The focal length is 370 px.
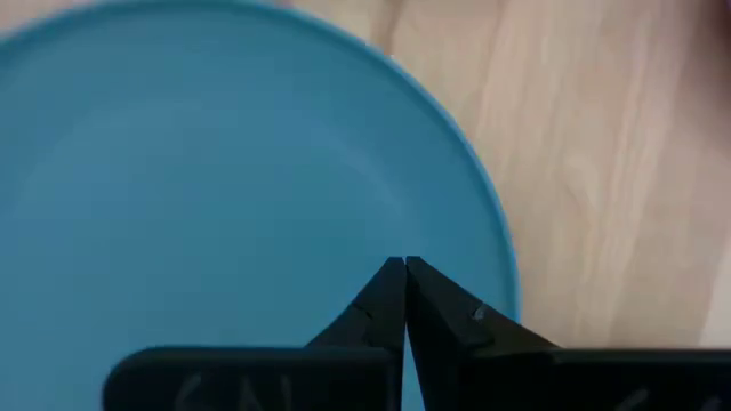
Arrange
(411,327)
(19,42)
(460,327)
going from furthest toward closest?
(19,42), (411,327), (460,327)

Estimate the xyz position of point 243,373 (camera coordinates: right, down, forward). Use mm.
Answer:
(-12, 16, 35)

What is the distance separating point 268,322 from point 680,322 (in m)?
0.20

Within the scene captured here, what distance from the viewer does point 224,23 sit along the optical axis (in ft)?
0.52

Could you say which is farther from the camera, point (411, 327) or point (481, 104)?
point (481, 104)

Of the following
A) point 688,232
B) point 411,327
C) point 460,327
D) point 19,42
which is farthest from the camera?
point 688,232

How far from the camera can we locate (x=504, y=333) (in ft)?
0.20

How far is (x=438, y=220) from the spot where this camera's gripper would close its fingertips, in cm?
6.9

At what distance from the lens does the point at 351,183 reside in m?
0.17

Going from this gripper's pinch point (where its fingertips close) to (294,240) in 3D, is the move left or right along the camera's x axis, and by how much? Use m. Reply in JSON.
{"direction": "left", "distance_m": 0.044}

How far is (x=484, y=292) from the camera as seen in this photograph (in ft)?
0.57

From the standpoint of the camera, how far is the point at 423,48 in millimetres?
170

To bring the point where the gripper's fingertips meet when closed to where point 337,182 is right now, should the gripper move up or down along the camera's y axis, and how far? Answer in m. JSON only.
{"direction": "up", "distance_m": 0.030}

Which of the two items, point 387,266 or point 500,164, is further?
point 500,164

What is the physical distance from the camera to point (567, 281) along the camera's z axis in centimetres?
17.9

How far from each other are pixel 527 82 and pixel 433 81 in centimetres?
4.5

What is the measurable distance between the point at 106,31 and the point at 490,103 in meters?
0.17

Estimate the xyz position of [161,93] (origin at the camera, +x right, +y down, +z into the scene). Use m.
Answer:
(-0.091, -0.051, 0.162)

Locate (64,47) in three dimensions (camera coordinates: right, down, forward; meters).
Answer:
(-0.127, -0.068, 0.154)

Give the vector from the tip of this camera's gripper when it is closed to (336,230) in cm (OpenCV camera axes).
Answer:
(-2.5, -0.8, 6.1)

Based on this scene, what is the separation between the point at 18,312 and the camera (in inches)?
6.28

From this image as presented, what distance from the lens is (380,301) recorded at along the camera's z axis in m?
0.07

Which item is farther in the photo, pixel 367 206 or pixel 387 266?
pixel 367 206

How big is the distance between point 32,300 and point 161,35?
0.423 ft

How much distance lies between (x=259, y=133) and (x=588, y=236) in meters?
0.16

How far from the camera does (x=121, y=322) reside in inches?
6.50

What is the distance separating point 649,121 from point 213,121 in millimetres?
207
